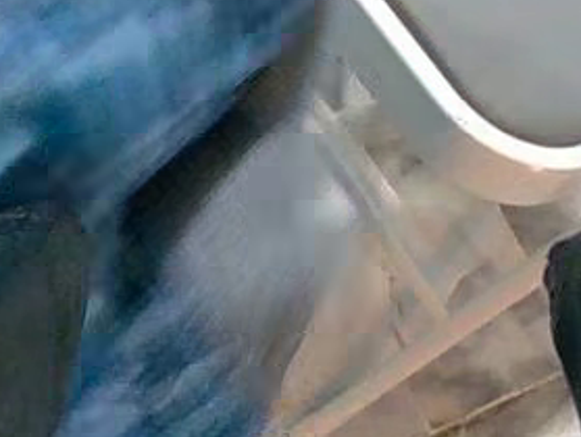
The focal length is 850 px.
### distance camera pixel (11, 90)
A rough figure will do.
Maybe 10 cm.

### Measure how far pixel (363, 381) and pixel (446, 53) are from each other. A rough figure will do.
Around 34 cm.

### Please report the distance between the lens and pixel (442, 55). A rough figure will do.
43 cm or so.

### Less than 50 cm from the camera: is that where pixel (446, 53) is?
yes

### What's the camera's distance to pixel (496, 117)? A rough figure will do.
Depth: 41 cm.

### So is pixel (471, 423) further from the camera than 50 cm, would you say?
yes

